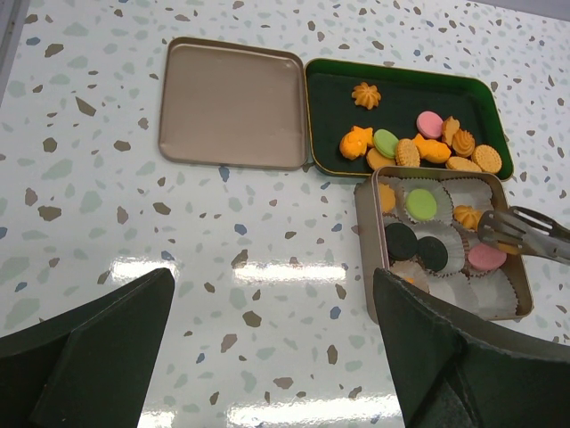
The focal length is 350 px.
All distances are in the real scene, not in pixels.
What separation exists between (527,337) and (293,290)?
0.331m

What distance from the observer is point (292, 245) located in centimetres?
41.6

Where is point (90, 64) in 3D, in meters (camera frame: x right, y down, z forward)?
(-0.252, -0.191, 0.432)

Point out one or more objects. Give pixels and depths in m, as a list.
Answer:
- tan lid (233, 102): 0.461 m
- tin (363, 241): 0.426 m
- dark green tray (401, 85): 0.540 m

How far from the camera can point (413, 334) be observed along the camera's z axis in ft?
0.332

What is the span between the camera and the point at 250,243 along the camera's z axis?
40.5 centimetres

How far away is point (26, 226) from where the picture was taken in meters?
0.356

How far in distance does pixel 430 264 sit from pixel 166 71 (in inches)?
16.50

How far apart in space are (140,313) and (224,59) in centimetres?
44.6

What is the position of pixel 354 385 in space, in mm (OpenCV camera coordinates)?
(71, 186, 380)

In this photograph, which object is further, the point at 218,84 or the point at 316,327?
the point at 218,84

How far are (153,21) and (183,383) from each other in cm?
46.2

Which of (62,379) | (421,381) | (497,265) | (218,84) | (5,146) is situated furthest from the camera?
(218,84)

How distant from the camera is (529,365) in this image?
53 mm

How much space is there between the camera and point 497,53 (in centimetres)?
62.4

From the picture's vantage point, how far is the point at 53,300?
0.341 meters

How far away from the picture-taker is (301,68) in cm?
50.0

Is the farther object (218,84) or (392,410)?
(218,84)
